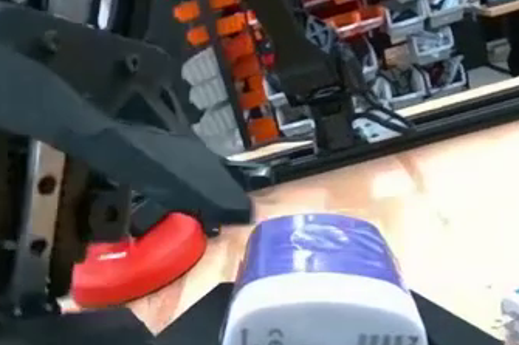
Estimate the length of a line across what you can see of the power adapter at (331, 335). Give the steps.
Actual size ~ 2.9 cm
Endpoints: (224, 333), (425, 338)
Size in pixels = sqrt((425 - 224)**2 + (338 - 333)**2) = 201 px
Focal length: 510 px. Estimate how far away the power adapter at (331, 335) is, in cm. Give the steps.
Distance from the camera = focal length * actual size / size in pixels = 510 * 2.9 / 201 = 7.4 cm
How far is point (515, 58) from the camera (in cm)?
240.7
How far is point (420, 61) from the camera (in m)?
2.137
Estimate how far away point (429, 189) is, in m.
0.490
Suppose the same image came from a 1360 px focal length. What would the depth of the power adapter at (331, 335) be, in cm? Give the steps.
Distance from the camera = focal length * actual size / size in pixels = 1360 * 2.9 / 201 = 19.6 cm
